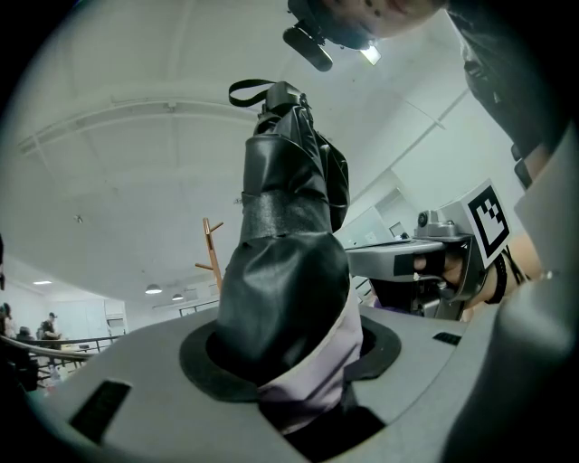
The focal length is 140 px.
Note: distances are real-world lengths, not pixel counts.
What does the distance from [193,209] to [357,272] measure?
3755 mm

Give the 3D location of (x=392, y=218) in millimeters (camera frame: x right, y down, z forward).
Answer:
(3253, -423, 3730)

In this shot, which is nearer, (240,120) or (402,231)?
(240,120)

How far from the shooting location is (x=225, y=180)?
2.659 m

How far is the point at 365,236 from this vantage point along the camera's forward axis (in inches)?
162.45

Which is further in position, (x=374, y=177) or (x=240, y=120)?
(x=374, y=177)

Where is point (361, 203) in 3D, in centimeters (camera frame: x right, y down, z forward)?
(214.8, -83.4, 377.1)

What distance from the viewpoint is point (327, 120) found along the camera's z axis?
2.088 meters

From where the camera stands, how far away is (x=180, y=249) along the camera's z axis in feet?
12.711

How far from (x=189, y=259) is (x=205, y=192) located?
333.9 cm

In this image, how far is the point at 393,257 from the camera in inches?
3.90

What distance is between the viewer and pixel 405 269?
0.315 ft

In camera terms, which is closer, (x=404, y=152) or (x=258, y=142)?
(x=258, y=142)

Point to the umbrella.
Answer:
(286, 263)

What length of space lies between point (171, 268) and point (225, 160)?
488.8cm

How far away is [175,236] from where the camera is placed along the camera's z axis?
11.129 feet

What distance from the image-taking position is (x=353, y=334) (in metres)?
0.066

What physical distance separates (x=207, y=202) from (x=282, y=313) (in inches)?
141.13
